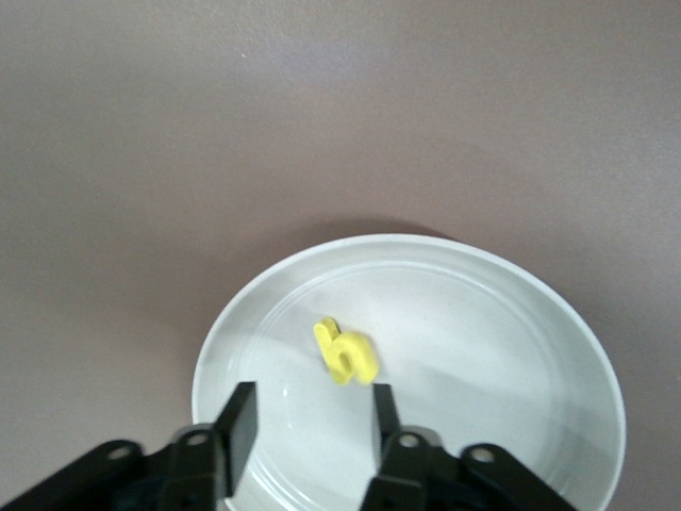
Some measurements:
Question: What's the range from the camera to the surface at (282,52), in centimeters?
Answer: 17.6 centimeters

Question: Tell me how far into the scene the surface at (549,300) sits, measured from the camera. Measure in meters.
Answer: 0.169 meters

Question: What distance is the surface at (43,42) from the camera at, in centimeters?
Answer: 19.0 centimeters

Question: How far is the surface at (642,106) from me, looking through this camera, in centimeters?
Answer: 16.3 centimeters

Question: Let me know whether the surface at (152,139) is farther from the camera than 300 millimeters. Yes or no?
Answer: No

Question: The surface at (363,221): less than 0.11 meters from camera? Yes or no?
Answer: No

